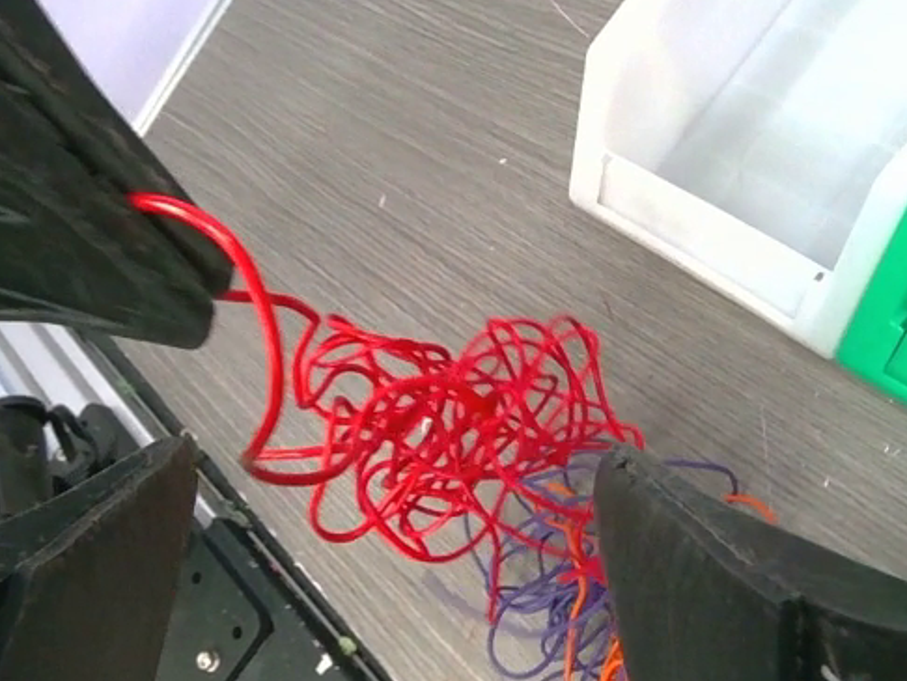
Would the gripper's fingertips stop short of the white plastic bin near x=823, y=27 on a forward move of 10 centimetres? Answer yes or no.
=> yes
Please say which way the white plastic bin near x=823, y=27 must be moved horizontally for it to be centred in this photo.
=> left
